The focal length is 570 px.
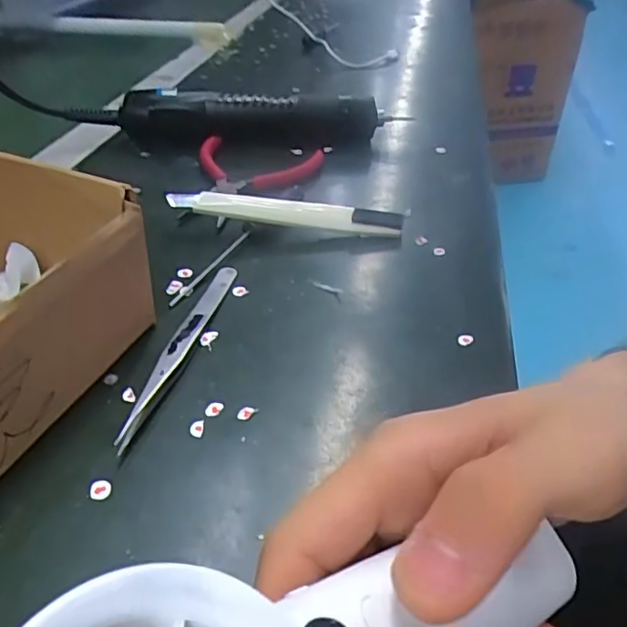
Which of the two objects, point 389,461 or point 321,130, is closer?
point 389,461

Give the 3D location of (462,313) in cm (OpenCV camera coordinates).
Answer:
(7.7, 0.0, 29.3)

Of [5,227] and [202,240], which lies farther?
[202,240]

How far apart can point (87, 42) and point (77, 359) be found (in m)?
0.663

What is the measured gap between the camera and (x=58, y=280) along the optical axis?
0.676 ft

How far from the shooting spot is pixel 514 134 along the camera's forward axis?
1.769m

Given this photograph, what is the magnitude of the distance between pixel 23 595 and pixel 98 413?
0.077 m

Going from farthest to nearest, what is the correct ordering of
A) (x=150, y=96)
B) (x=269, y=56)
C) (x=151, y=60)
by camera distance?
1. (x=151, y=60)
2. (x=269, y=56)
3. (x=150, y=96)

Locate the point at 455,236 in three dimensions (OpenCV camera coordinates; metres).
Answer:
(0.087, -0.047, 0.352)

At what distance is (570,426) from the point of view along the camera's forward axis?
5.51 inches

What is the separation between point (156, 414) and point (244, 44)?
1.902 feet

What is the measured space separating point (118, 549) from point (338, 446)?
0.089 metres

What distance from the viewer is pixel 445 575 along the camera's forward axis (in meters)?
0.117

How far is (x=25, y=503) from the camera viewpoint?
0.675 ft

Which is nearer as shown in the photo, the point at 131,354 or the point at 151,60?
the point at 131,354

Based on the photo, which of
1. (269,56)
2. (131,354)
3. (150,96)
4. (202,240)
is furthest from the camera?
(269,56)

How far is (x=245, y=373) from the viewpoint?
26.0 cm

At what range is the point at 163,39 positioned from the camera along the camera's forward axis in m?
0.715

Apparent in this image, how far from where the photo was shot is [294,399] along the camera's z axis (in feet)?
0.816

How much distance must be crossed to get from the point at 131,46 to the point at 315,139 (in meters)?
0.434

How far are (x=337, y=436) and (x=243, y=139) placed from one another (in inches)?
11.21

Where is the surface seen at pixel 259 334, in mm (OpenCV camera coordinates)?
(-27, 11, 282)

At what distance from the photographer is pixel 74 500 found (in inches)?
8.19
